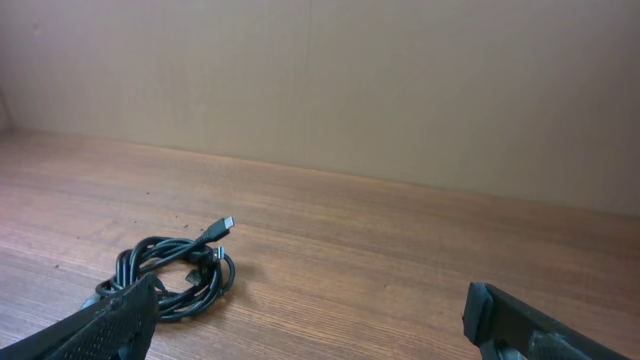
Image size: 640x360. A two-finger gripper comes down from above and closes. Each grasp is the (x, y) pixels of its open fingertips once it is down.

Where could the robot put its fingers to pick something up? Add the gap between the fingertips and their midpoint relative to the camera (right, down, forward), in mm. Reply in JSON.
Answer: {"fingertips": [[177, 279], [251, 277]], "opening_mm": 80, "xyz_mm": [-112, 109, 357]}

